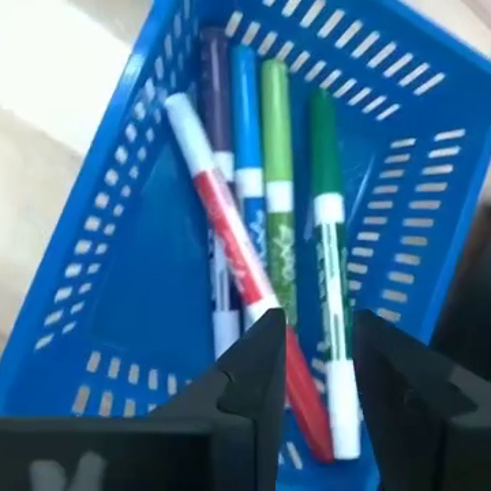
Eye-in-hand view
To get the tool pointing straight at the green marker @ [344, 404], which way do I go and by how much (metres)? right 0.011, then down 0.041
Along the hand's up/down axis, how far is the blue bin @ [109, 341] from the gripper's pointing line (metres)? down 0.034
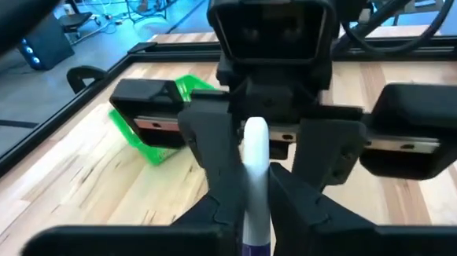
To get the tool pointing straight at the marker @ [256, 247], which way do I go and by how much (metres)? left 0.001, then down 0.021
